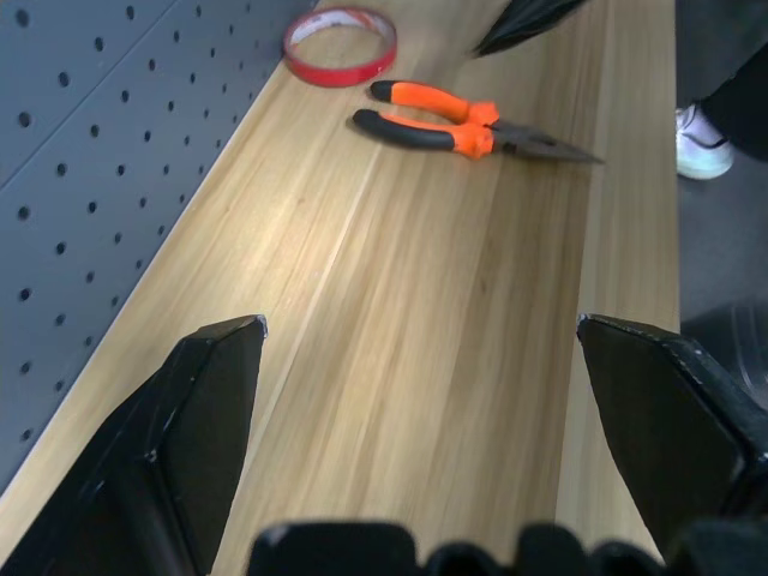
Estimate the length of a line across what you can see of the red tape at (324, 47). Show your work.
True size ≈ 8.4 cm
Edge pixels: (283, 47), (396, 47)
Apparent size = 396 - 283 = 113 px
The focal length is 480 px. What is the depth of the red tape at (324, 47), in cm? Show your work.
Depth = focal length * true size / apparent size = 480 * 8.4 / 113 = 35.7 cm
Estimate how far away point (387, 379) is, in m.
0.241
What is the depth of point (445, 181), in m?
0.303
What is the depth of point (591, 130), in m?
0.327
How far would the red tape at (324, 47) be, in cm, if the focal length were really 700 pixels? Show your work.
Depth = focal length * true size / apparent size = 700 * 8.4 / 113 = 52.0 cm
